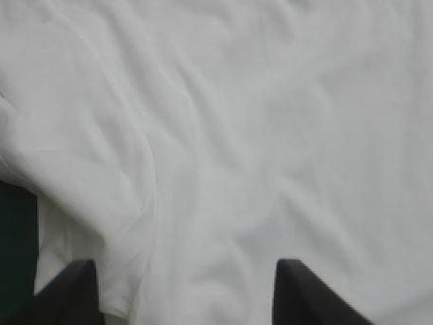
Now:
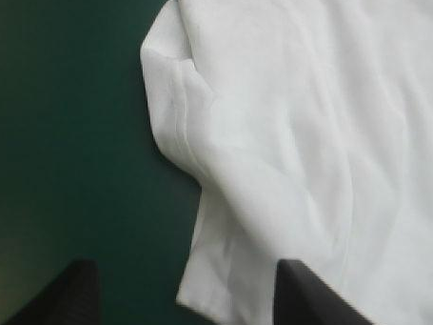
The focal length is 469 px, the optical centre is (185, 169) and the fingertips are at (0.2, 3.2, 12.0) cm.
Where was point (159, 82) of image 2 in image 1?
out of view
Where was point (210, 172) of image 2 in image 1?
[27, 176]
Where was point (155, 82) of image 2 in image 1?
out of view
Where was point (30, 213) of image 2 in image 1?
out of view
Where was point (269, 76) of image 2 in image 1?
[65, 85]
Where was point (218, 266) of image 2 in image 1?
[62, 255]
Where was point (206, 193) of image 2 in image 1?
[40, 199]
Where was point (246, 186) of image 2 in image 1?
[58, 179]
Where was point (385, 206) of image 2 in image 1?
[185, 165]
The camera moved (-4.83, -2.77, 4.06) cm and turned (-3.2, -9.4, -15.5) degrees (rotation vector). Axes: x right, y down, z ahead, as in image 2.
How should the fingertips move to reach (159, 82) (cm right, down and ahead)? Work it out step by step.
Match in image 1: out of view, so can't triangulate
Estimated depth ≈ 23.1 cm
Right of the camera = (x − centre x) × depth / focal length = (159 − 185) × 23.1 / 469 = -1.3 cm
Down from the camera = (y − centre y) × depth / focal length = (82 − 169) × 23.1 / 469 = -4.3 cm
From the fingertips = (right, down, depth) − fingertips = (-1.3, -4.3, 23.1) − (0.2, 3.2, 12.0) = (-1.5, -7.5, 11.1) cm
Between the fingers? no
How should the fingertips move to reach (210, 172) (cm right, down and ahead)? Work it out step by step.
Match in image 1: (27, 176)
Lens distortion: small
With the camera's turn undone = (27, 176) rotated by (3.2, 9.4, 15.5) degrees = (115, 119)
Disparity in x = 115 − 210 = -95 px
Pixels from centre = 115 − 185 = -70 px
Depth = (focal length × move right − pixels from centre × move ahead) / disparity = (469 × (-4.83) − (-70) × 4.06) / (-95) = (-2265.27 − (-284.2)) / (-95) = -1981.07 / (-95) = 20.9 cm
Right of the camera = (x − centre x) × depth / focal length = (210 − 185) × 20.9 / 469 = 1.1 cm
Down from the camera = (y − centre y) × depth / focal length = (172 − 169) × 20.9 / 469 = 0.1 cm
From the fingertips = (right, down, depth) − fingertips = (1.1, 0.1, 20.9) − (0.2, 3.2, 12.0) = (0.9, -3.1, 8.9) cm
Between the fingers? no
